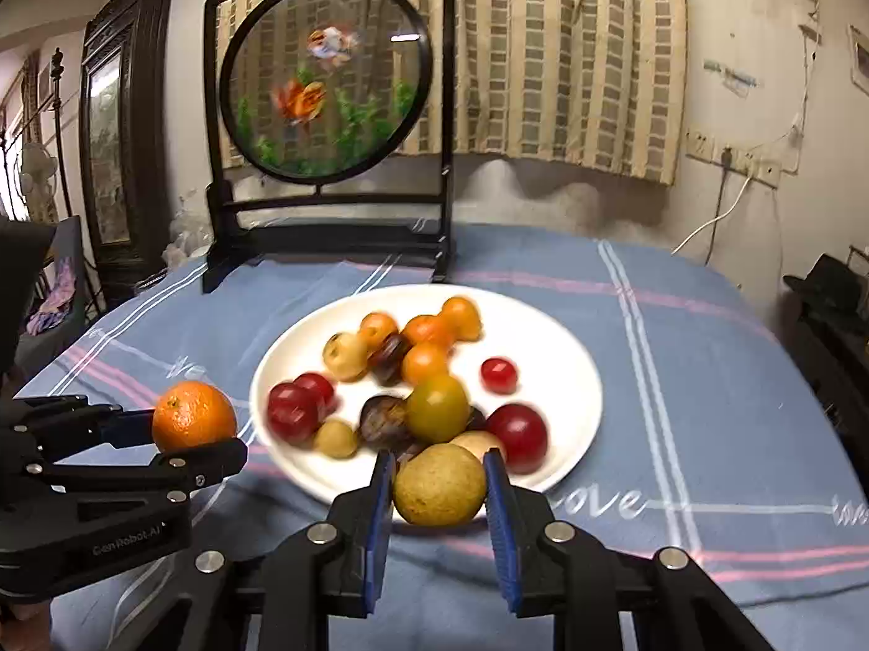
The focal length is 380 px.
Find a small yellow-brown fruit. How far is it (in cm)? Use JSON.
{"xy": [439, 485], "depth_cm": 10.4}
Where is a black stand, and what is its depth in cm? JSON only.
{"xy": [323, 90], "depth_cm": 36.1}
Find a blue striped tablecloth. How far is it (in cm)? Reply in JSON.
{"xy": [727, 406], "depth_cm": 25.9}
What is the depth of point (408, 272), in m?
0.486
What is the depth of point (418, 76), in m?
0.341
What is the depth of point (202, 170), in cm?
113.8
